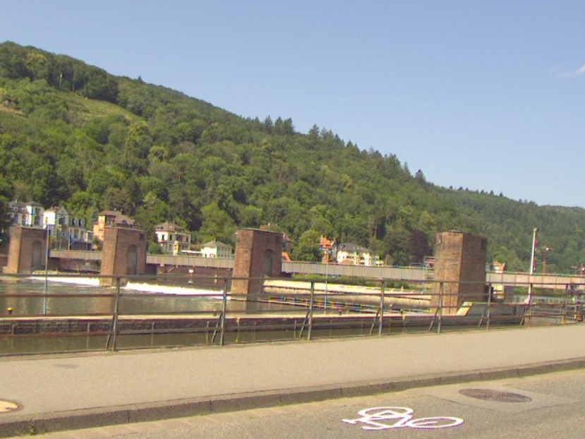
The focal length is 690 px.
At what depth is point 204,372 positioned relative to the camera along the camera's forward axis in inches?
327

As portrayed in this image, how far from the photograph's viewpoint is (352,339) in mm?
12082

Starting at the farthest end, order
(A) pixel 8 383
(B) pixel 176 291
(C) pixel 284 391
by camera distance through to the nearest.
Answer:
(B) pixel 176 291 → (C) pixel 284 391 → (A) pixel 8 383

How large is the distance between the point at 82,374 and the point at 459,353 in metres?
6.54

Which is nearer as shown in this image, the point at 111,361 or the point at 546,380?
the point at 111,361

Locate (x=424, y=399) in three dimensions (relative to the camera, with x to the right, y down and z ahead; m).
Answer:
(1.53, 2.07, 8.59)

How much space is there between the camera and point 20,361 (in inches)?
310

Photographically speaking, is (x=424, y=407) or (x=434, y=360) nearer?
(x=424, y=407)

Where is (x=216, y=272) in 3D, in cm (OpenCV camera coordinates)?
(-120, 80, 1086)

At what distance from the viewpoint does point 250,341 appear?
35.2 ft

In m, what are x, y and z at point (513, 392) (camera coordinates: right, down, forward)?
(2.72, 2.11, 9.33)

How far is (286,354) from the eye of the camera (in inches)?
397

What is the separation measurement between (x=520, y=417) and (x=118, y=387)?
4.23m

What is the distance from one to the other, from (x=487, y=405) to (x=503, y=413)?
0.57 metres

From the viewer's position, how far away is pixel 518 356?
12011 mm

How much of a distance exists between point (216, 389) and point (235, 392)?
0.20 meters

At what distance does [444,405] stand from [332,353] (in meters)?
2.63

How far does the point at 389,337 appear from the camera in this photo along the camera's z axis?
1278 centimetres

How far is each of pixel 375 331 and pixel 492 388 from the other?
4.21 m

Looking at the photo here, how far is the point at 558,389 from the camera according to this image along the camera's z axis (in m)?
9.75

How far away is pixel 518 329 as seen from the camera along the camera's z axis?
15.9 metres

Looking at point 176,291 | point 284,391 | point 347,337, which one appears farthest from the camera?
point 347,337

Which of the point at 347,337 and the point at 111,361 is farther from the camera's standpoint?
the point at 347,337
